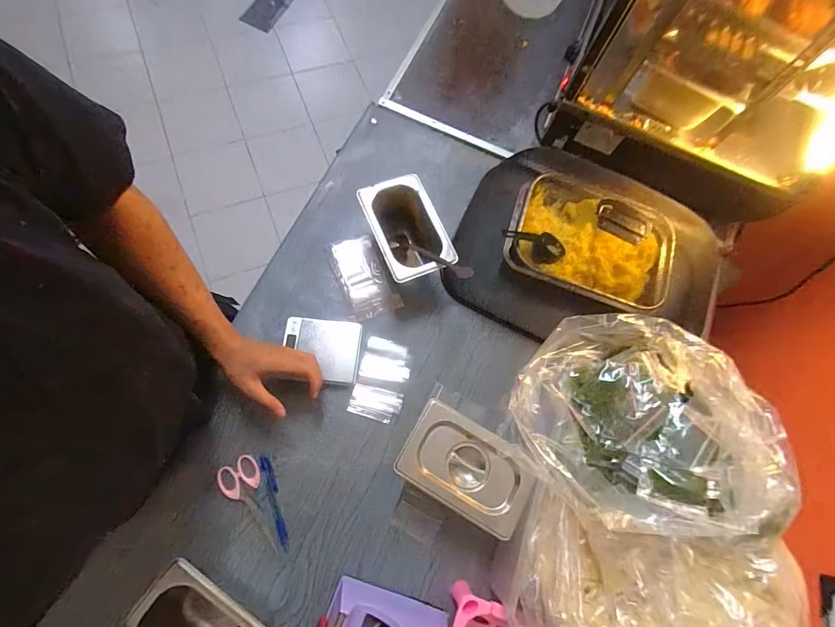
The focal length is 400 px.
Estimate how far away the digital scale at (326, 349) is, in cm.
66.9
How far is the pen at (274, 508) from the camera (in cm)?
59.0
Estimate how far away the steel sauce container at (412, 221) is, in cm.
69.5
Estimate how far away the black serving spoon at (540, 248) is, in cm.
71.1
